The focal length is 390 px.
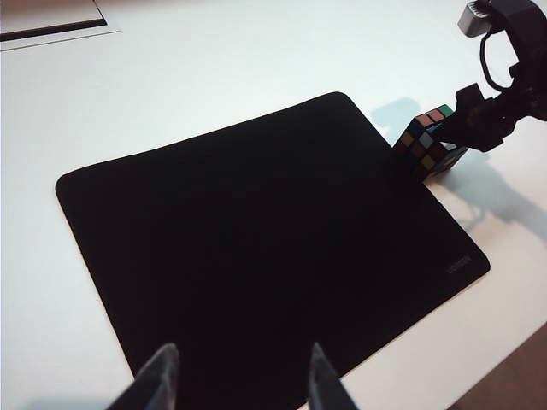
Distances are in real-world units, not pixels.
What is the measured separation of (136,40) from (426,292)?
0.462 meters

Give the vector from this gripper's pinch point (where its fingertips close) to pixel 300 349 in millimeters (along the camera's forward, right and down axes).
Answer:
(246, 26, 88)

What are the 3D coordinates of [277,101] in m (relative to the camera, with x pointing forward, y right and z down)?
(0.498, -0.004, -0.135)

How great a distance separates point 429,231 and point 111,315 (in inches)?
13.11

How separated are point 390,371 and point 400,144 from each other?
0.263 meters

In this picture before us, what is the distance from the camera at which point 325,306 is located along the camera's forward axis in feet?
1.200

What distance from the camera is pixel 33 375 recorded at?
0.294 meters

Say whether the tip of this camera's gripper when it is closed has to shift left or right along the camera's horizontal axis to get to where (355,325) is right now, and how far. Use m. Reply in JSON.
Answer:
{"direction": "right", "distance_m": 0.079}

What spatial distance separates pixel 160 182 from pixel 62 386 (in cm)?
19.6

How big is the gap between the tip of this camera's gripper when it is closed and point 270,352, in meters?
0.255

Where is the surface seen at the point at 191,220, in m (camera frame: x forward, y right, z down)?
(0.384, -0.089, 0.015)

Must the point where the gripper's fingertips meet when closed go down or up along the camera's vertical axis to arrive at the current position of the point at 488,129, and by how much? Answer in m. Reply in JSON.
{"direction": "up", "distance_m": 0.105}

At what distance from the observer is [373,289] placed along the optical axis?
15.16 inches

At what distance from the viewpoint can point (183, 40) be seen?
1.706ft

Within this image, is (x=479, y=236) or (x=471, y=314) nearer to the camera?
(x=471, y=314)

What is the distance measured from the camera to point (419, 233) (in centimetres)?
43.2

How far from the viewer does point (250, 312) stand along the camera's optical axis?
34.9cm

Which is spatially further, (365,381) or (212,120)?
(212,120)

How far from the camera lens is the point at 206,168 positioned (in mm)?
419

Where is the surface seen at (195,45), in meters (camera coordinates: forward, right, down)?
(0.520, -0.114, -0.214)

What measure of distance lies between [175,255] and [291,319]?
4.83 inches

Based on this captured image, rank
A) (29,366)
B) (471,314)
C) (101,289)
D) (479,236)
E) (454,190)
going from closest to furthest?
1. (29,366)
2. (101,289)
3. (471,314)
4. (479,236)
5. (454,190)

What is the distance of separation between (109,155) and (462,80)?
1.706 feet

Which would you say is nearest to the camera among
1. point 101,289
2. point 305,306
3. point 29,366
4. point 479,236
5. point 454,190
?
point 29,366

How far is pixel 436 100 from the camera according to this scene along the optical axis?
0.565 m

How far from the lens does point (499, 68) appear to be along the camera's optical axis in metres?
0.643

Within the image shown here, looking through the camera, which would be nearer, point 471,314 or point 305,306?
point 305,306
